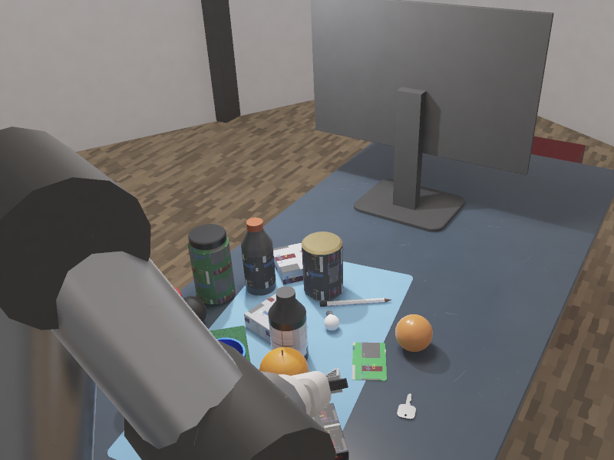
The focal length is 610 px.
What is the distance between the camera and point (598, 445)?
1.723 m

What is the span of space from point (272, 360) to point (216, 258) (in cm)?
24.8

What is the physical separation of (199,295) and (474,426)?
0.529 m

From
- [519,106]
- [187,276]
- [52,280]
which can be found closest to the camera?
[52,280]

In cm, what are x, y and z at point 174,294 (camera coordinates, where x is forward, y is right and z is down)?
(40.6, -8.8, 4.3)

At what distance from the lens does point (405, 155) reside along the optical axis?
1321 millimetres

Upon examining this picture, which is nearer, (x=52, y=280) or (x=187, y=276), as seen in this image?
(x=52, y=280)

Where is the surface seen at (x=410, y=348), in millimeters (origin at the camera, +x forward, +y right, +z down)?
(977, 165, 190)

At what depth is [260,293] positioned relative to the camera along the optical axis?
1.144 m

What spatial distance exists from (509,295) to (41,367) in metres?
0.898

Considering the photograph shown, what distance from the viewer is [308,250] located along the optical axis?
1.075 m

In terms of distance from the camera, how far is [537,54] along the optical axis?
3.599ft

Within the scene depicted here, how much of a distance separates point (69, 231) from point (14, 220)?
0.032 m

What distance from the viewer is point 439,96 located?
1.243m

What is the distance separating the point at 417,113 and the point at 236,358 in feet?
3.061

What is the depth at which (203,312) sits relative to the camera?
1056 mm

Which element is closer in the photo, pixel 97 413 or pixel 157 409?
pixel 157 409

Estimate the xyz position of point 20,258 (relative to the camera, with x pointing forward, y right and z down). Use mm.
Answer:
(346, -163, 16)

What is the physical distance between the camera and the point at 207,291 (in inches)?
43.58

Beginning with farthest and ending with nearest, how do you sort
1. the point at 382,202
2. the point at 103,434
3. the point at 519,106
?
the point at 382,202 → the point at 519,106 → the point at 103,434

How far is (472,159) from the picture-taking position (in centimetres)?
126.5

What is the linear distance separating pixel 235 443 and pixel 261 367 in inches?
22.03

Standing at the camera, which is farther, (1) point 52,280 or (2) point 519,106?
(2) point 519,106
